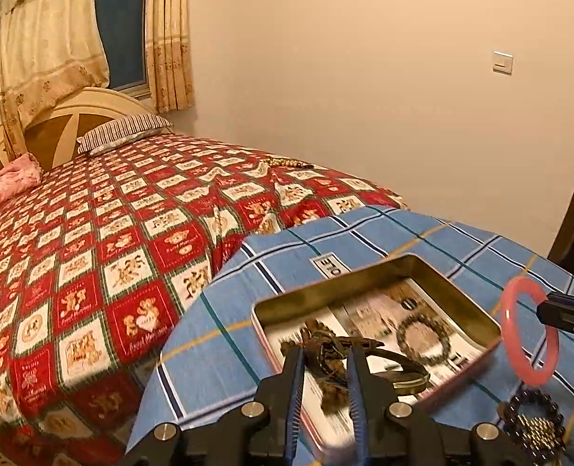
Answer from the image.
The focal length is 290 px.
The point at (247, 139) is how far from the camera?
Answer: Approximately 2.388m.
Between the point at (212, 284) and the point at (401, 361), which is at greater depth?
Answer: The point at (212, 284).
What's the range from the camera to the point at (451, 139)?
Answer: Approximately 1.139m.
